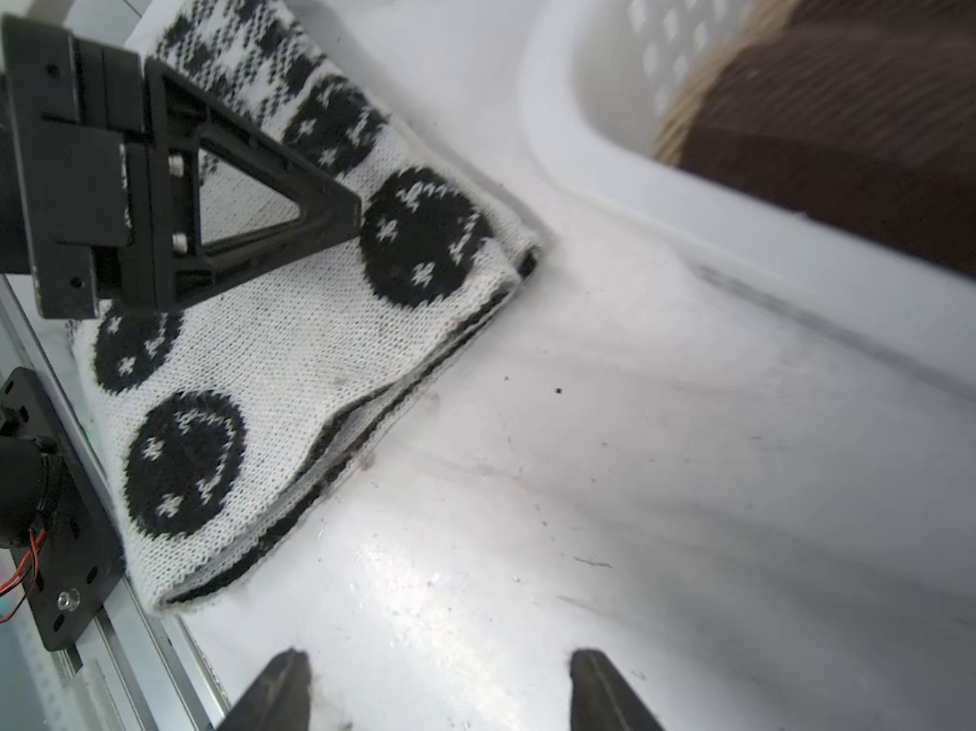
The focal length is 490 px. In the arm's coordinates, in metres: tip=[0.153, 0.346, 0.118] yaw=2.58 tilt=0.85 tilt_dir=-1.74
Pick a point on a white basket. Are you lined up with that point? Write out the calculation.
White basket: pixel (633, 23)
Spot straight below the gripper: (556, 622)
Error right in the image ~ 0.049 m
Error up in the image ~ 0.155 m
Image right, in the arm's axes = (cos(yaw), sin(yaw)) = (cos(2.58), sin(2.58)) = (-0.846, 0.533)
Image up, in the arm's axes = (-sin(yaw), cos(yaw)) = (-0.533, -0.846)
Move = error right * image right + error up * image up = 0.049 * (-0.846, 0.533) + 0.155 * (-0.533, -0.846) = (-0.124, -0.105) m
Goal = tip + move = (0.153, 0.346) + (-0.124, -0.105) = (0.029, 0.241) m
Length of the move = sqrt((-0.124)**2 + (-0.105)**2) = 0.162 m
Lined up (within 0.02 m)? 0.162 >= 0.02, so no
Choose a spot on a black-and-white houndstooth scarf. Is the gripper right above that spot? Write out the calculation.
Black-and-white houndstooth scarf: pixel (247, 394)
Spot straight below the gripper: (556, 622)
Error right in the image ~ -0.136 m
Error up in the image ~ 0.092 m
Image right, in the arm's axes = (cos(yaw), sin(yaw)) = (cos(2.58), sin(2.58)) = (-0.846, 0.533)
Image up, in the arm's axes = (-sin(yaw), cos(yaw)) = (-0.533, -0.846)
Move = error right * image right + error up * image up = -0.136 * (-0.846, 0.533) + 0.092 * (-0.533, -0.846) = (0.066, -0.150) m
Goal = tip + move = (0.153, 0.346) + (0.066, -0.150) = (0.219, 0.196) m
Length of the move = sqrt(0.066**2 + (-0.150)**2) = 0.164 m
Lined up (within 0.02 m)? 0.164 >= 0.02, so no
